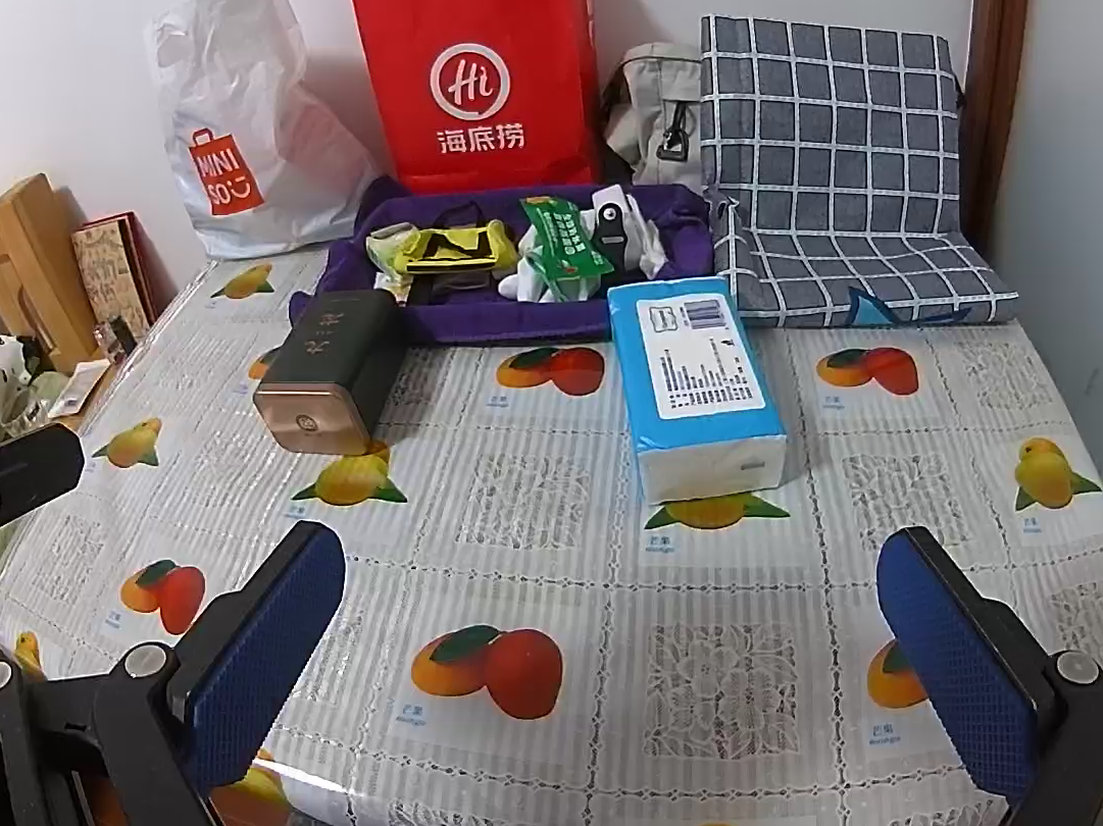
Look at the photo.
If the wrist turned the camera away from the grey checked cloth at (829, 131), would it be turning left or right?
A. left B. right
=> A.
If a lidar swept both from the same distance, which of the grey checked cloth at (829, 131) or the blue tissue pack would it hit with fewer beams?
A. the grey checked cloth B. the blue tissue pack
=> B.
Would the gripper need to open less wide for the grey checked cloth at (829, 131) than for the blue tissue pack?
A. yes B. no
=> B.
